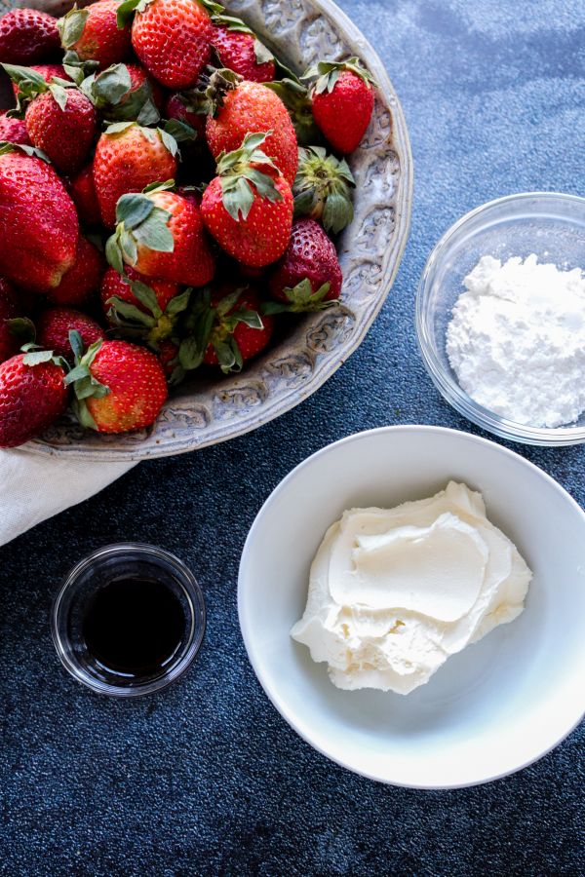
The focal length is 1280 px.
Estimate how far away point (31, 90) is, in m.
0.46
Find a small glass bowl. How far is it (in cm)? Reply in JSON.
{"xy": [88, 589], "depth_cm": 54.0}
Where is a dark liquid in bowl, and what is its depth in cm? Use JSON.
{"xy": [134, 626], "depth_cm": 53.9}
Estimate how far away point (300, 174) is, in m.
0.47
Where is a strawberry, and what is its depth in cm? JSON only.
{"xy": [249, 206], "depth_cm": 44.1}
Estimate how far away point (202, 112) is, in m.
0.46
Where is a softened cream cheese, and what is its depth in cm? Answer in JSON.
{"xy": [409, 591], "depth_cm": 49.8}
